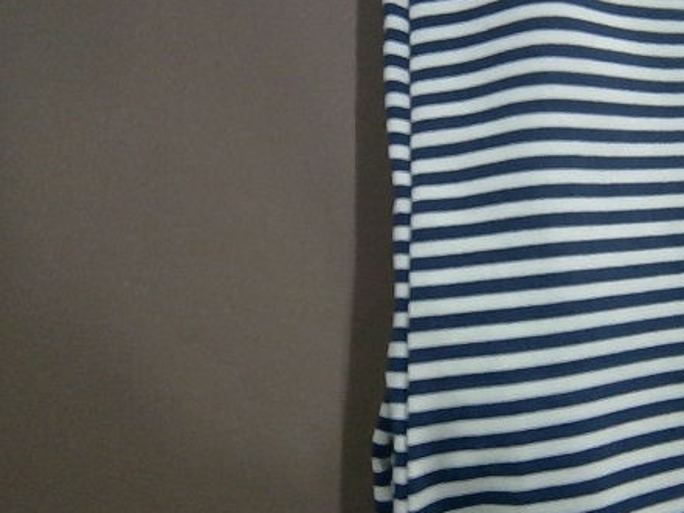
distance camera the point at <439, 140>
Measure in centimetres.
18.1 cm
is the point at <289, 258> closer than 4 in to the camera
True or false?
false
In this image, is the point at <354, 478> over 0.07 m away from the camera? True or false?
true
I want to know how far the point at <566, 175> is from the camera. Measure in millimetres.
175 mm
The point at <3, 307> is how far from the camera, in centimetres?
16.8 cm
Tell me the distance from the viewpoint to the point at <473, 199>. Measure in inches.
7.0 in
